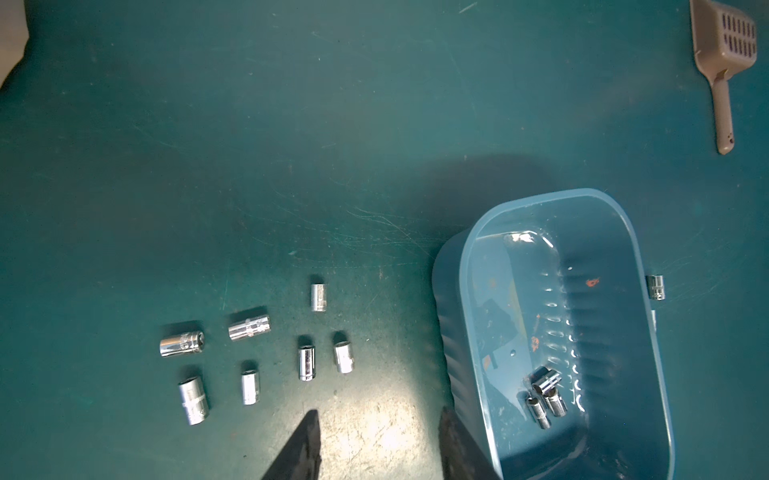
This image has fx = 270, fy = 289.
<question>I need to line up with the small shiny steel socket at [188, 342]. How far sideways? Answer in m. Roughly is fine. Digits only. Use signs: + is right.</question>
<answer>-0.12</answer>
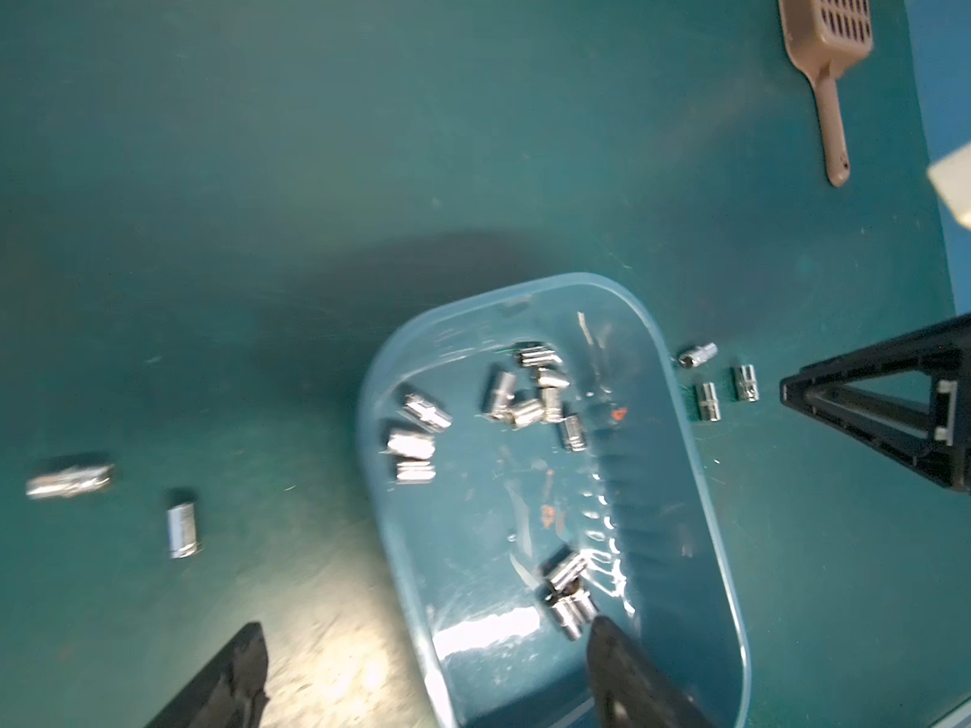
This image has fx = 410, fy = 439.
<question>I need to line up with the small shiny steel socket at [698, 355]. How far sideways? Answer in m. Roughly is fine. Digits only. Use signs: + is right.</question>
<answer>0.19</answer>
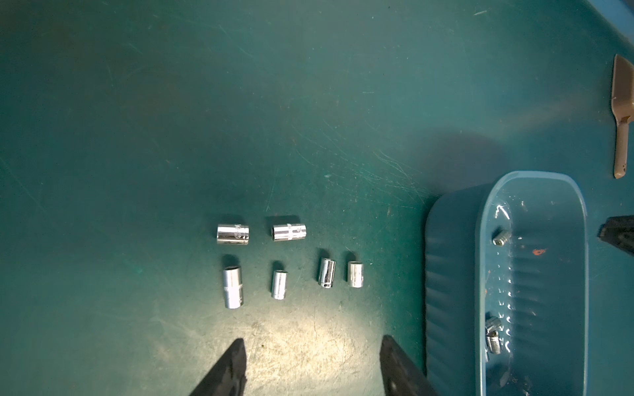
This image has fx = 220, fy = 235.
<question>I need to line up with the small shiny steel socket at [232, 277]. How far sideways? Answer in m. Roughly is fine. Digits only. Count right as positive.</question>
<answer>-0.06</answer>
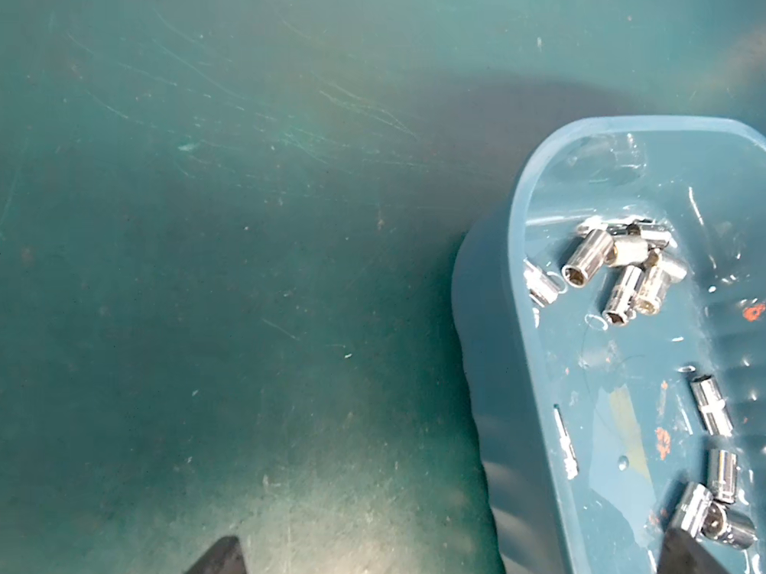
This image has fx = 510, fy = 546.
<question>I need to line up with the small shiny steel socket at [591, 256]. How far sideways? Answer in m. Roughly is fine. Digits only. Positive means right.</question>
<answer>0.06</answer>
